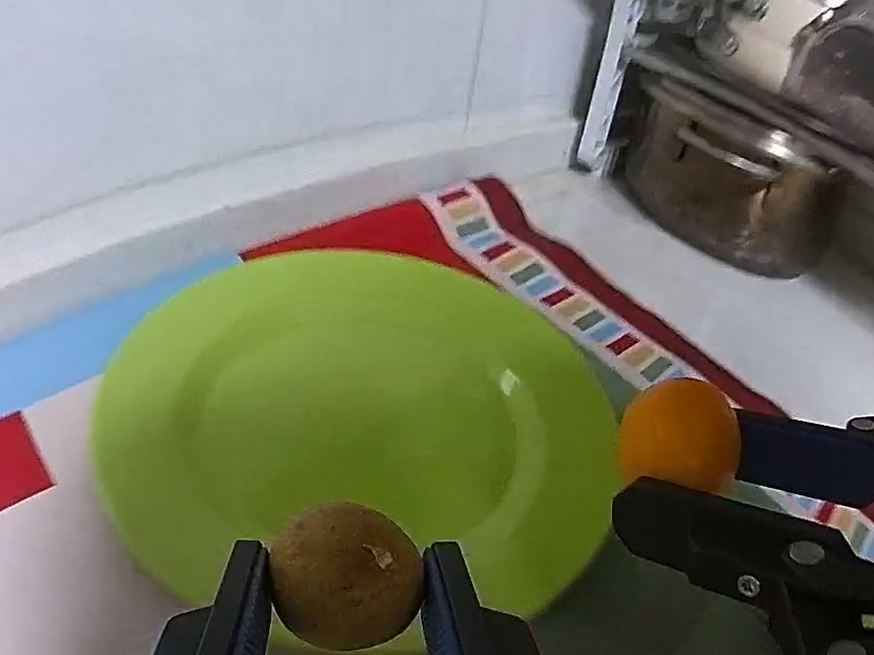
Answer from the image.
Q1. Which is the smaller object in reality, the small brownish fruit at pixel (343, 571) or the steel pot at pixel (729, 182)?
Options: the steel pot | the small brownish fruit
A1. the small brownish fruit

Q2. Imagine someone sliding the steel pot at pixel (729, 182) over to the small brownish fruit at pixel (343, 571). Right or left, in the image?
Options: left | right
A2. left

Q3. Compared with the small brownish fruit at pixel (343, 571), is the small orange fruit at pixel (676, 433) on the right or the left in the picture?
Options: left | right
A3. right

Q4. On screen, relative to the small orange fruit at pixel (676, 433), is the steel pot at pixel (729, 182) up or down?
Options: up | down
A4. up

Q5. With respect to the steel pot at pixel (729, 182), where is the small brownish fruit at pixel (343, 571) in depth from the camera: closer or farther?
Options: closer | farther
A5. closer

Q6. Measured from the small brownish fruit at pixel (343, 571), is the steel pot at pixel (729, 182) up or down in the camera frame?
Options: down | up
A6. up

